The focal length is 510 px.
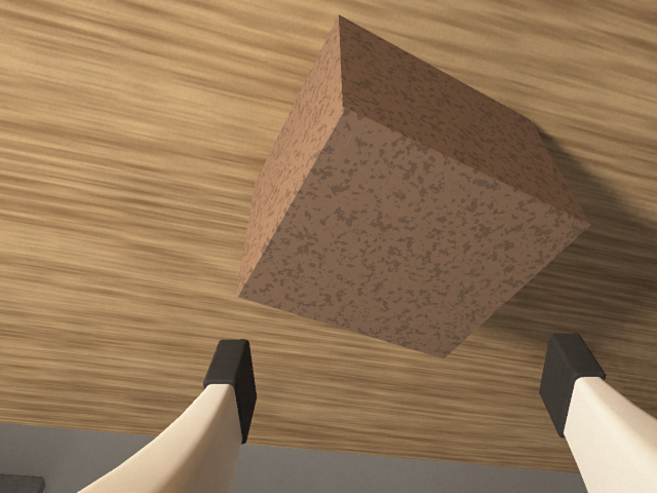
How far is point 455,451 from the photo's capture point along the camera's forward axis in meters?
0.42

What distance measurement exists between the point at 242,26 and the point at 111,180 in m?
0.10

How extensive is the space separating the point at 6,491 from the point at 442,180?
84.61 inches

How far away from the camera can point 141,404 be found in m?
0.36

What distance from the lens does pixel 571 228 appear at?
6.33 inches

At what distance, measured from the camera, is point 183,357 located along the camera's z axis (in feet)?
1.08

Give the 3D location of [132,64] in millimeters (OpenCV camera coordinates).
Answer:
(-74, -69, 198)

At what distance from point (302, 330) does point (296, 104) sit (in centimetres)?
15.1

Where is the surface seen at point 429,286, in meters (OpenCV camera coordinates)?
(0.036, 0.014, 0.179)

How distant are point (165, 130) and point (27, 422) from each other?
282mm

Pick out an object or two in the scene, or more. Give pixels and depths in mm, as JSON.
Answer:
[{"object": "box", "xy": [401, 200], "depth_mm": 153}]

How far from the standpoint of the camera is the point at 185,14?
185mm

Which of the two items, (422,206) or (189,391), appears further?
(189,391)

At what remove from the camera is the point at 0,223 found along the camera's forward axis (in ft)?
0.83

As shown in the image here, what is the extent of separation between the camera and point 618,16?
7.19 inches

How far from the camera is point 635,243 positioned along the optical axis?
26.1cm

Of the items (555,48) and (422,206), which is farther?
(555,48)

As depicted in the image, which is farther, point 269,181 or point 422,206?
point 269,181
